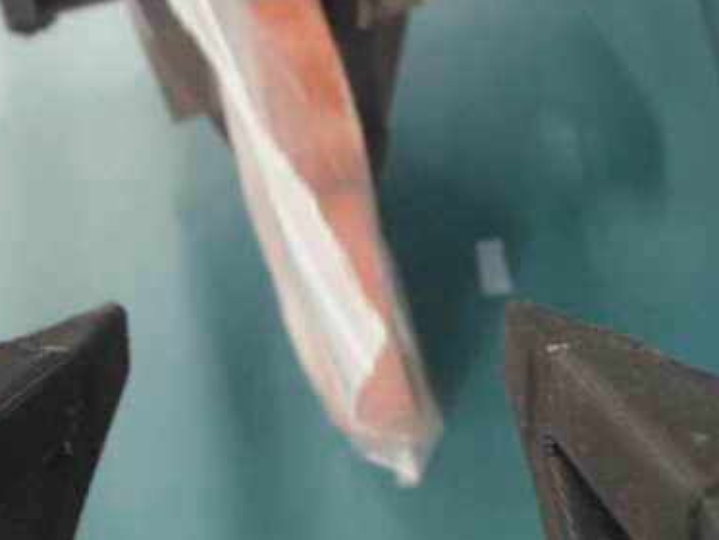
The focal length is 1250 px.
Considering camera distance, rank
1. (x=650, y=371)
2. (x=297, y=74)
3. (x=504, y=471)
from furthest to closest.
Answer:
(x=504, y=471), (x=297, y=74), (x=650, y=371)

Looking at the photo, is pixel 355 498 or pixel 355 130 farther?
pixel 355 498

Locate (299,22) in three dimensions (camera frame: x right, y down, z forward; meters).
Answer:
(-0.014, -0.059, 0.297)

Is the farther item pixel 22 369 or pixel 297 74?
pixel 297 74

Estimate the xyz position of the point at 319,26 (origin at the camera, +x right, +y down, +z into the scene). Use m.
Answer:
(-0.010, -0.058, 0.299)

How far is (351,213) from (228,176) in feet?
0.47

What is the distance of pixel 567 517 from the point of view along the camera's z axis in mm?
129

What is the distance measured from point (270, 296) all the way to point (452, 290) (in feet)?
0.19

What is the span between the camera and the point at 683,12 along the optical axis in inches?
16.80

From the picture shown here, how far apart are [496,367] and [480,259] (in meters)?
0.04

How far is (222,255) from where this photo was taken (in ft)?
1.37

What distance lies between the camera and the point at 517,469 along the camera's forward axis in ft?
1.27

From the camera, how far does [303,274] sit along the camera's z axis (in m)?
0.22

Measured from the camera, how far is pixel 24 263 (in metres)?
0.42

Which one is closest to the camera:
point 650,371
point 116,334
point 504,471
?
point 650,371

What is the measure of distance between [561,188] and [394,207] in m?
0.06

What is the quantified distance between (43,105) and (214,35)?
0.23 meters

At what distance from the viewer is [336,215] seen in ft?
0.94

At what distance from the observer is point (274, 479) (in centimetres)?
39.3

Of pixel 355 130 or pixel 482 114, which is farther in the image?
pixel 482 114

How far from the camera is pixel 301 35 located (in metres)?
0.30

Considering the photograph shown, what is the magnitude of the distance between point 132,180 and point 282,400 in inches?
3.71

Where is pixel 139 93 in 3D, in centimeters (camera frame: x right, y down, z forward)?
(-7.7, -6.2, 43.9)
